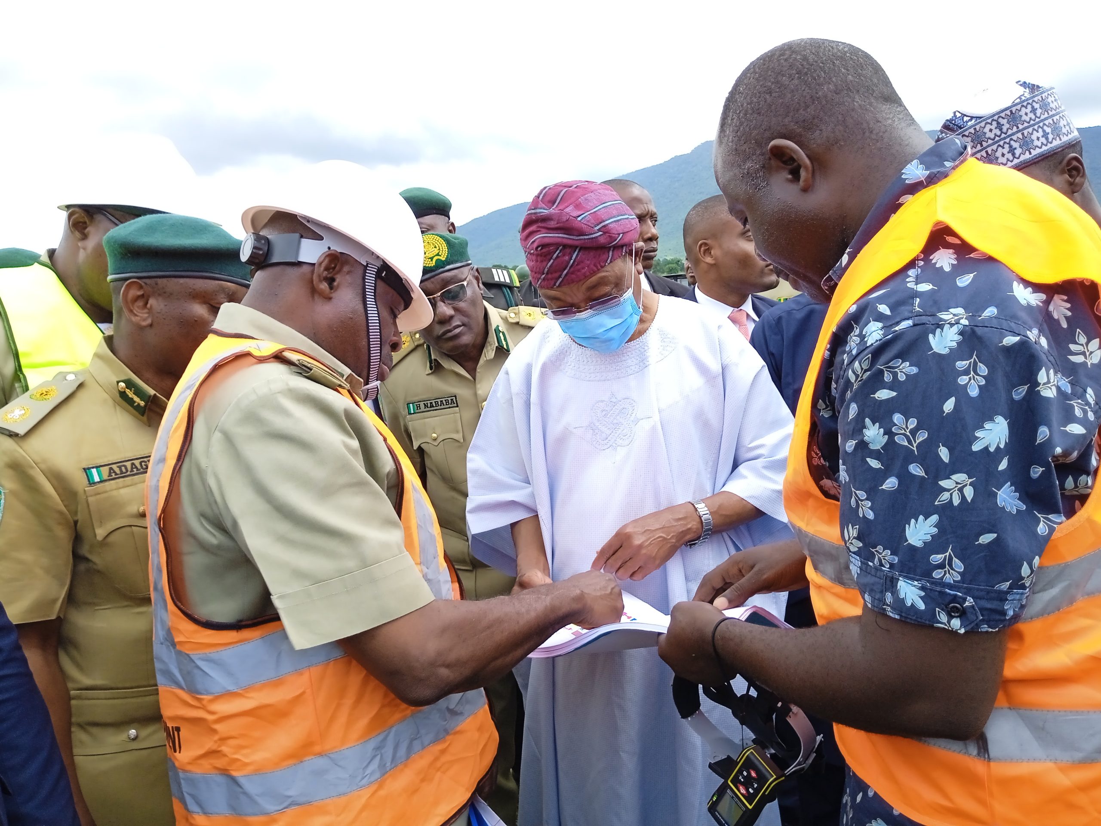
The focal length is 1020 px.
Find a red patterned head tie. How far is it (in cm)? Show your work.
Position in the image: (575, 231)
Opposite edges: (526, 259), (625, 204)
Apparent size = sqrt((625 - 526)^2 + (259 - 204)^2) = 113 px
True size ≈ 18.6 cm
Depth = focal length * true size / apparent size = 1020 * 18.6 / 113 = 167.9 cm
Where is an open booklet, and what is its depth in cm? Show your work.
Position in the image: (630, 629)
Opposite edges: (529, 655), (782, 620)
Apparent size = sqrt((782 - 529)^2 + (655 - 620)^2) = 255 px
True size ≈ 35.8 cm
Depth = focal length * true size / apparent size = 1020 * 35.8 / 255 = 143.2 cm
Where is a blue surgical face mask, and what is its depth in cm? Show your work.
Position in the image: (606, 324)
Opposite edges: (574, 339), (640, 307)
Apparent size = sqrt((640 - 574)^2 + (339 - 307)^2) = 73 px
True size ≈ 12.3 cm
Depth = focal length * true size / apparent size = 1020 * 12.3 / 73 = 171.9 cm
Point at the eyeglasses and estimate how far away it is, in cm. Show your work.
Position in the image: (589, 306)
Opposite edges: (551, 317), (630, 289)
Apparent size = sqrt((630 - 551)^2 + (317 - 289)^2) = 84 px
True size ≈ 14.0 cm
Depth = focal length * true size / apparent size = 1020 * 14.0 / 84 = 170.0 cm
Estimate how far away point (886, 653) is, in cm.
97.3
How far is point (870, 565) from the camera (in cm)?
95.8
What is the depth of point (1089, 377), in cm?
95.1
